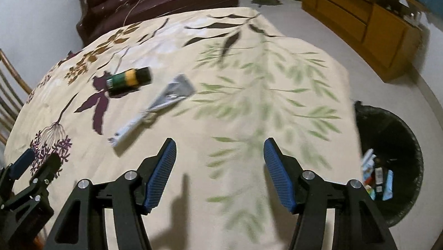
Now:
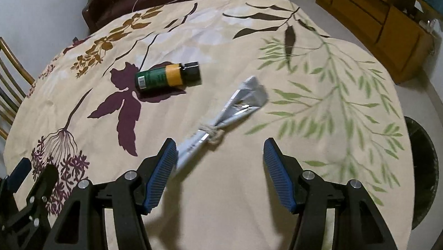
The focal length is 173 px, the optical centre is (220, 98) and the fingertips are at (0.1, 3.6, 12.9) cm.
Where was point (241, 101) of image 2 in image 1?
[170, 92]
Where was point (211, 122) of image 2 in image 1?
[147, 107]
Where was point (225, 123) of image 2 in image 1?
[157, 108]
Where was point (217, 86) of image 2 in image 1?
[162, 84]
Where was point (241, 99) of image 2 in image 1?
[169, 91]
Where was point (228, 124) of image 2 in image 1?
[159, 109]
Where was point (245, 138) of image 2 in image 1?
[171, 119]
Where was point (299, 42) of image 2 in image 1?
[237, 44]
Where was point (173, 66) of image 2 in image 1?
[131, 71]
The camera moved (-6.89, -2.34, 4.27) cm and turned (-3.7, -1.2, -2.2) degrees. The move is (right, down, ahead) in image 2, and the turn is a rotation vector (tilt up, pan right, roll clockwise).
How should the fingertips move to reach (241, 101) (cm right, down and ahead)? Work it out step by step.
Match in image 1: (170, 92)
Lens distortion: small
With the camera's turn undone = (170, 92) rotated by (3.7, 1.2, 2.2) degrees = (174, 79)
Shift in x = 174 − 241 = -67 px
Pixels from centre = 174 − 220 = -46 px
Depth = (focal length × move right − pixels from centre × move ahead) / shift = (173 × (-6.89) − (-46) × 4.27) / (-67) = (-1191.97 − (-196.42)) / (-67) = -995.55 / (-67) = 14.9 cm
Right of the camera = (x − centre x) × depth / focal length = (241 − 220) × 14.9 / 173 = 1.8 cm
Down from the camera = (y − centre y) × depth / focal length = (101 − 98) × 14.9 / 173 = 0.3 cm
From the fingertips = (right, down, depth) − fingertips = (1.8, 0.3, 14.9) − (0.1, 3.6, 12.9) = (1.7, -3.3, 2.0) cm
Between the fingers? no
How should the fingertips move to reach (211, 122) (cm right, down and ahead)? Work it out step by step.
Match in image 1: (147, 107)
Lens distortion: too large to triangulate
Estimated depth ≈ 13.5 cm
Right of the camera = (x − centre x) × depth / focal length = (211 − 220) × 13.5 / 173 = -0.7 cm
Down from the camera = (y − centre y) × depth / focal length = (122 − 98) × 13.5 / 173 = 1.9 cm
From the fingertips = (right, down, depth) − fingertips = (-0.7, 1.9, 13.5) − (0.1, 3.6, 12.9) = (-0.8, -1.7, 0.6) cm
Between the fingers? maybe
